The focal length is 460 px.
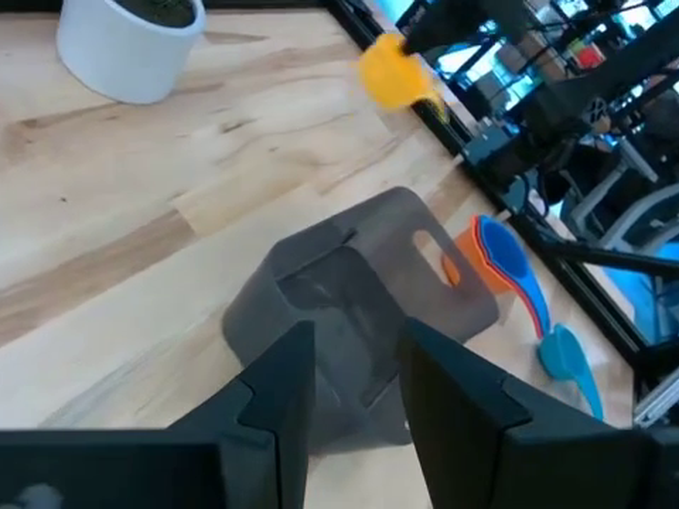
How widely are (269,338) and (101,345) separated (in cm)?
9.7

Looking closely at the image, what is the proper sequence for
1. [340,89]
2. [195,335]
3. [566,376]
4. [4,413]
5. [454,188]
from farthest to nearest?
[454,188], [340,89], [566,376], [195,335], [4,413]

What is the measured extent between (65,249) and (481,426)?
0.922ft

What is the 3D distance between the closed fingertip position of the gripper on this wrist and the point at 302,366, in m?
0.032

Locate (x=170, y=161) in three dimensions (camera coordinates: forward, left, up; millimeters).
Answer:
(361, 136, 74)

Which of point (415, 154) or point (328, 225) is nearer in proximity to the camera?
point (328, 225)

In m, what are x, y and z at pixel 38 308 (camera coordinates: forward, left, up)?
(0.244, 0.168, -0.030)

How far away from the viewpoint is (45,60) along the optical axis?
13.15 inches

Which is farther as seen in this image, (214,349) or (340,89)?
(340,89)

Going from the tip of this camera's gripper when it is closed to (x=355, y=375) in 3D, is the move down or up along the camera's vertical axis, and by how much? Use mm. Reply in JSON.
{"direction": "down", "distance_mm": 76}

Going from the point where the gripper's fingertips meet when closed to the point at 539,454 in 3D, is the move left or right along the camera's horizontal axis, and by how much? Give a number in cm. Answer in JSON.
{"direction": "right", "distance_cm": 1.9}

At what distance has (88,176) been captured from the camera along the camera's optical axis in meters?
0.307

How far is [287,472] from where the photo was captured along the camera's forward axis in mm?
64

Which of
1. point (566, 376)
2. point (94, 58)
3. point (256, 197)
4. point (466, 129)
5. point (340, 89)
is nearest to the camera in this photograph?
point (94, 58)

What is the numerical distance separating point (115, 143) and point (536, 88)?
1.800 feet

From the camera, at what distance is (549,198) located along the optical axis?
0.807m

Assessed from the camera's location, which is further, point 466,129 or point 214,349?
point 466,129

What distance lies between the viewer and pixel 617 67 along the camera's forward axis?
0.587m

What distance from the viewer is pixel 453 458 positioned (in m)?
0.074

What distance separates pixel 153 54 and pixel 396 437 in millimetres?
315

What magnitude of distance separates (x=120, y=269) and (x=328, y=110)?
1.154ft

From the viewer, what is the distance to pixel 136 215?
0.316 meters

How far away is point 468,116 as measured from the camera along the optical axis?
840 millimetres

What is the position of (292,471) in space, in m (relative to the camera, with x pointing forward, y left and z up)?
(0.069, 0.007, -0.033)

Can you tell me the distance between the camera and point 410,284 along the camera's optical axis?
1.434ft

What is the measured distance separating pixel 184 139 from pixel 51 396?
0.234 metres

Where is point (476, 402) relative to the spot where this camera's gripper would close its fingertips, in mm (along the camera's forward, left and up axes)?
(-43, -16, -1)
